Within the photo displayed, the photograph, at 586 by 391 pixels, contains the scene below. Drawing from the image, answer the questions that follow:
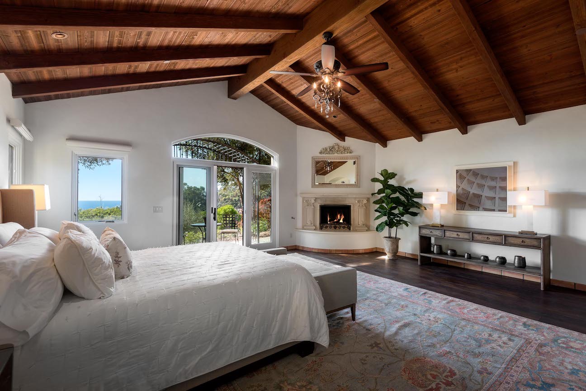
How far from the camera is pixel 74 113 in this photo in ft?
14.5

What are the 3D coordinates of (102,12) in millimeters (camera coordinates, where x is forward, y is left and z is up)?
(2658, 1762, 1693)

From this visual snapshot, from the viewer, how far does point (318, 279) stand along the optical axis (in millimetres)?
2703

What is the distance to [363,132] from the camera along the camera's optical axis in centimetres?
639

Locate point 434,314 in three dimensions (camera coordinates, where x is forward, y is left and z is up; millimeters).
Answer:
(3119, -1538, -1295)

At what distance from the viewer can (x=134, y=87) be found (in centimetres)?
486

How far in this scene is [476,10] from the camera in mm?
3246

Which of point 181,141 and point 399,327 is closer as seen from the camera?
point 399,327

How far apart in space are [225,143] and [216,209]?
1.41m

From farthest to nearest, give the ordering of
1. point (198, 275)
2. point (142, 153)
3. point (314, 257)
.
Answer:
point (314, 257), point (142, 153), point (198, 275)

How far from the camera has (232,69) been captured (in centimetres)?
502

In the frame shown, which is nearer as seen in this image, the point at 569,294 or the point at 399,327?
the point at 399,327

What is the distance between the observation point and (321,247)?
21.9 feet

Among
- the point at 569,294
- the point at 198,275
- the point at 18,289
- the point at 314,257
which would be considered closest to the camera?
the point at 18,289

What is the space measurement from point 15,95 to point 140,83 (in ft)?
4.67

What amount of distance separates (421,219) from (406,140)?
1730 millimetres

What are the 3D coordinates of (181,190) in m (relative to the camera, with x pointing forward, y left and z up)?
(5.53, 2.14, 0.09)

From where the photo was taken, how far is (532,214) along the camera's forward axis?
14.5 ft

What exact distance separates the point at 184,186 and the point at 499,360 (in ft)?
17.1

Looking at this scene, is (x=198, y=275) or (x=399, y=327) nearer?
(x=198, y=275)

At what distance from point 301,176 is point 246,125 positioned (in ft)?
5.93

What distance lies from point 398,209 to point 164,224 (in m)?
4.55

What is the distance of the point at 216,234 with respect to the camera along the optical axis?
596 cm
